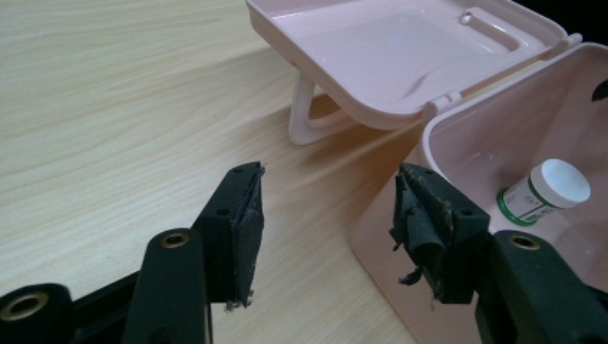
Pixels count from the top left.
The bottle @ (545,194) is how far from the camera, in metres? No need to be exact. About 0.25 m
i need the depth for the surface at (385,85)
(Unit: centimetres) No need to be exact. About 21 cm
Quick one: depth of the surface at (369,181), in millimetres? About 282 mm
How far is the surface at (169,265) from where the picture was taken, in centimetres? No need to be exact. About 6 cm
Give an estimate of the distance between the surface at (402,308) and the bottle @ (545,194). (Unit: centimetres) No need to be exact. About 15 cm
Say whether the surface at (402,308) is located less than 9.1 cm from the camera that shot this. No
